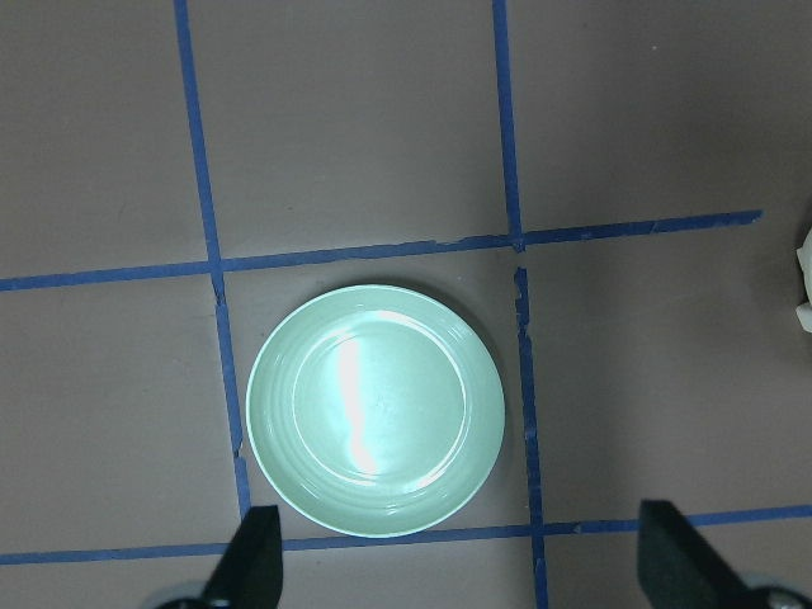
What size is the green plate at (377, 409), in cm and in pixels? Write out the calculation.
Real span ≈ 20.8 cm
Opposite edges: (246, 411), (504, 411)
Apparent span = 504 - 246 = 258 px
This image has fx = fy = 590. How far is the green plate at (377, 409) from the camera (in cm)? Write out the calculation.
Distance from the camera = focal length × real span / apparent span = 590 × 20.8 / 258 = 47.6 cm
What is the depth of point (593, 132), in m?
0.452
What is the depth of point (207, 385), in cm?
49.1
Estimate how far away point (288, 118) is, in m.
0.462
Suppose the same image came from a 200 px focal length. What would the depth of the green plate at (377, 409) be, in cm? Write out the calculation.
Distance from the camera = focal length × real span / apparent span = 200 × 20.8 / 258 = 16.1 cm
